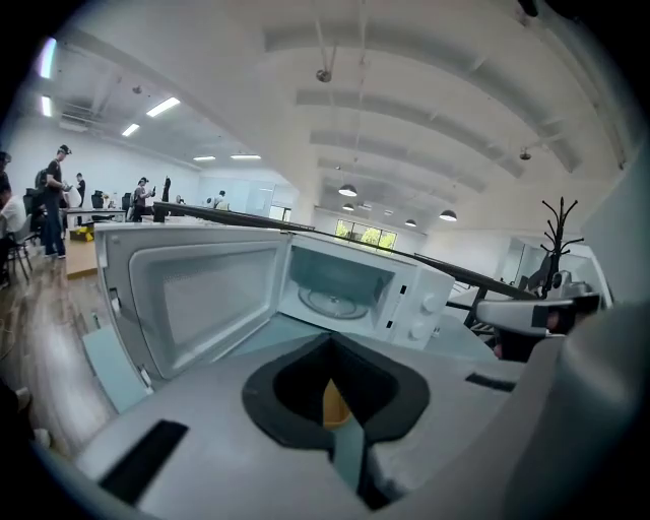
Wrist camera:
What depth would a depth sensor at the camera report for the surface at [193, 322]?
(A) 1.0 feet
(B) 1.8 feet
(C) 0.6 feet
C

Answer this for the image: the surface at [460, 209] closer to the camera than the surface at [397, 151]?
(A) Yes
(B) No
B

Estimate how far the surface at [342, 176] lies from the surface at [193, 322] in the physical scene.
(A) 19.7 feet
(B) 10.2 feet
A

Please compare the surface at [325, 286] and the surface at [342, 176] and say which is nearer to the camera.
(A) the surface at [342, 176]
(B) the surface at [325, 286]
B

Say the depth of the surface at [421, 155].
(A) 16.3 feet
(B) 10.7 feet
B

Depth of the surface at [263, 220] from the viewer?
(A) 2.9 feet
(B) 11.0 feet
(C) 1.5 feet
(D) 5.7 feet
A

How far is it from the surface at [325, 286] over to the surface at [263, 220]?
(A) 1.9 feet
(B) 1.1 feet
A

